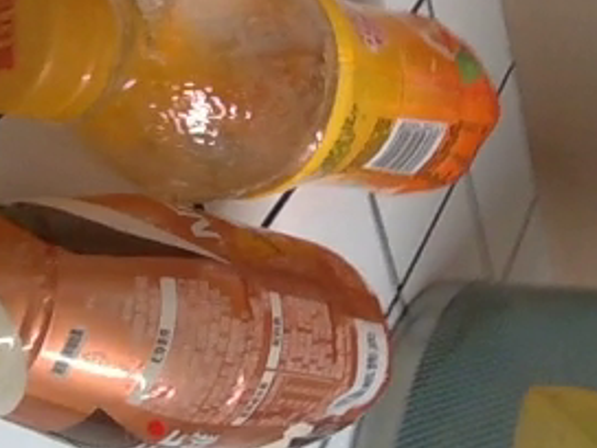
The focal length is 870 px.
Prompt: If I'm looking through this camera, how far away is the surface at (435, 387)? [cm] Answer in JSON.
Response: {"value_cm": 37.7}

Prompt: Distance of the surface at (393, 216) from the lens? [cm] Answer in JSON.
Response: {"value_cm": 40.0}

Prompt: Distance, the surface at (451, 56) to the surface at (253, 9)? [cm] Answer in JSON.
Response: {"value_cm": 11.2}

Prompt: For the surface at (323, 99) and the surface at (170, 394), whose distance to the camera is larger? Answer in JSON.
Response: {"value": "surface at (323, 99)"}

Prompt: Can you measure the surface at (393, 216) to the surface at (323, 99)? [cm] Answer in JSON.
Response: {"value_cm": 19.9}

